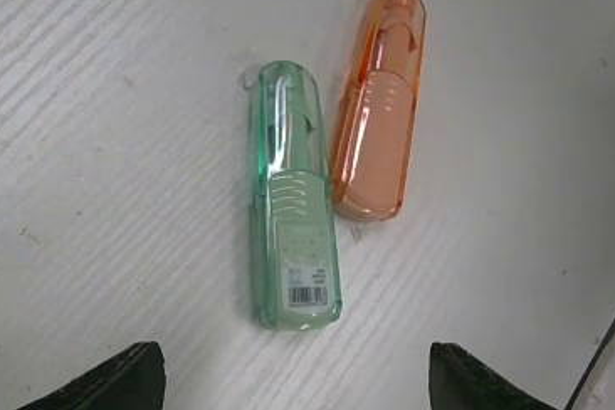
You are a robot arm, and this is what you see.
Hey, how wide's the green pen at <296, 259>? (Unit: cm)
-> 2.4 centimetres.
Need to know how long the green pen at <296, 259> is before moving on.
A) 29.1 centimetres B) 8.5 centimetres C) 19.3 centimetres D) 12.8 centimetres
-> B
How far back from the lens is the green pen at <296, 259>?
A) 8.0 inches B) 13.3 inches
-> A
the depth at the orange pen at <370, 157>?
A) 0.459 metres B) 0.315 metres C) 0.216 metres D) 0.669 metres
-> C
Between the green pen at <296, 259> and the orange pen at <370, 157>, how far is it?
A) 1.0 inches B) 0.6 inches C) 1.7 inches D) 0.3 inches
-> C
